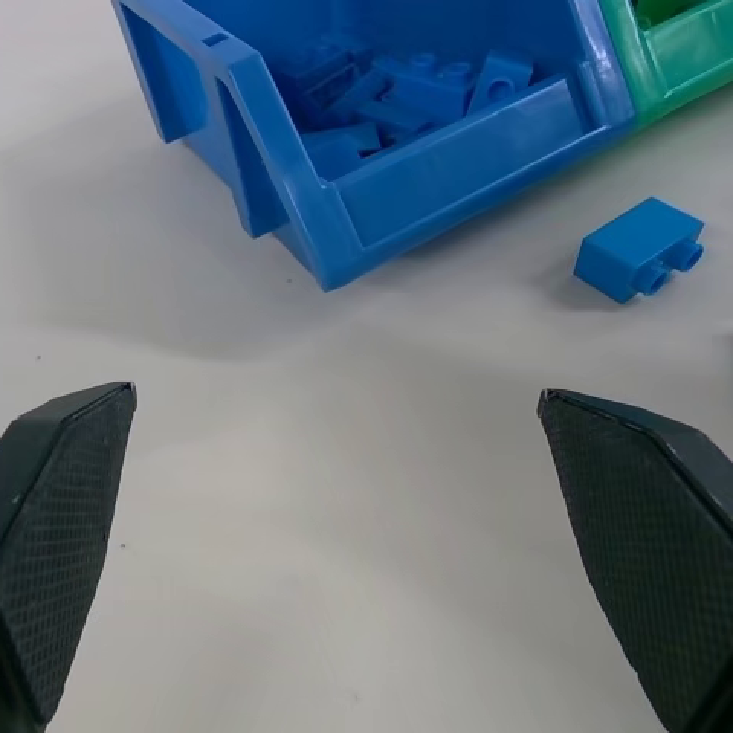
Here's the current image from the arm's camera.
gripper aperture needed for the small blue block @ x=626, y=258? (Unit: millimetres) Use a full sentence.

A gripper closing on the small blue block @ x=626, y=258 needs an opening of about 25 millimetres.

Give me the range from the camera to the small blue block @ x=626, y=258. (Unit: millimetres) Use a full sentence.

The scene depth at the small blue block @ x=626, y=258 is 175 millimetres.

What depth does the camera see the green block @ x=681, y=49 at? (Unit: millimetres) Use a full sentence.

From the lens, the green block @ x=681, y=49 is about 193 millimetres away.

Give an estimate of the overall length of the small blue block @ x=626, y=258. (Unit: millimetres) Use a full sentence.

Taking its longest dimension, the small blue block @ x=626, y=258 measures about 36 millimetres.

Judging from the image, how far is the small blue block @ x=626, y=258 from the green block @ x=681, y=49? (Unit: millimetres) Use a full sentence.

The real-world distance between the small blue block @ x=626, y=258 and the green block @ x=681, y=49 is approximately 79 millimetres.

